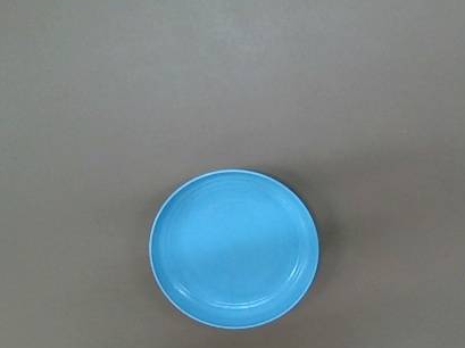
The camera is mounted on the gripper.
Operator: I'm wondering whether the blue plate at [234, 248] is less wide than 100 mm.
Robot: Nope.
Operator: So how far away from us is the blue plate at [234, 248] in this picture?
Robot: 534 mm.
